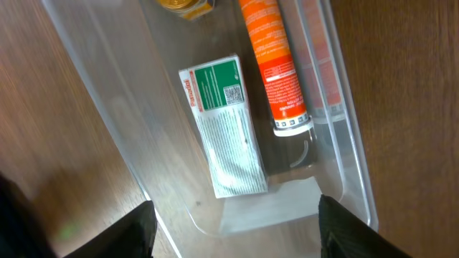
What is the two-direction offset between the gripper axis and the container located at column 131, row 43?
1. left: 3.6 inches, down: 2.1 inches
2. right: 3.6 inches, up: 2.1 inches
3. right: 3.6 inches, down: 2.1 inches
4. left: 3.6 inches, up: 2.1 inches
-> 4
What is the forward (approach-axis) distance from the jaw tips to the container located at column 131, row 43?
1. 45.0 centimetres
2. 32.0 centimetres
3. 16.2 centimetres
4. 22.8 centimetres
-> 3
